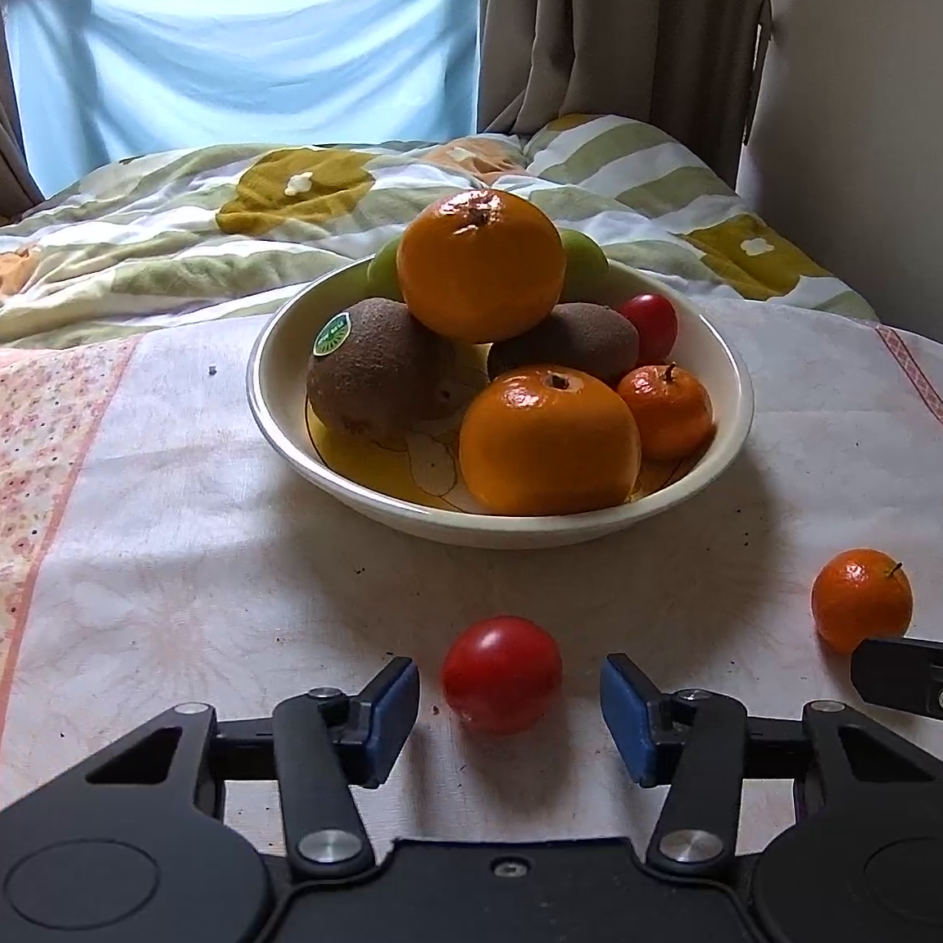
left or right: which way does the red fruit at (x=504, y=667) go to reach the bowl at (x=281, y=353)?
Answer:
left
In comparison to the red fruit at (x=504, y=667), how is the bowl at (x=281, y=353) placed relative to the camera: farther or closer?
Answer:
farther
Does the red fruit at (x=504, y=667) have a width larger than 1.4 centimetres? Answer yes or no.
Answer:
yes
